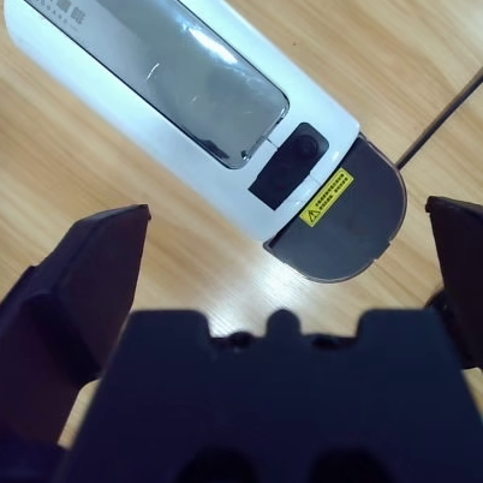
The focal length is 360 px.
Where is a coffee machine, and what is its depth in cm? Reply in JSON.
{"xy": [189, 101], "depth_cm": 18.4}
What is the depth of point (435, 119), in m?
0.417
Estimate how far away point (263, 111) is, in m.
0.187
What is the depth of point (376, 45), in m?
0.402
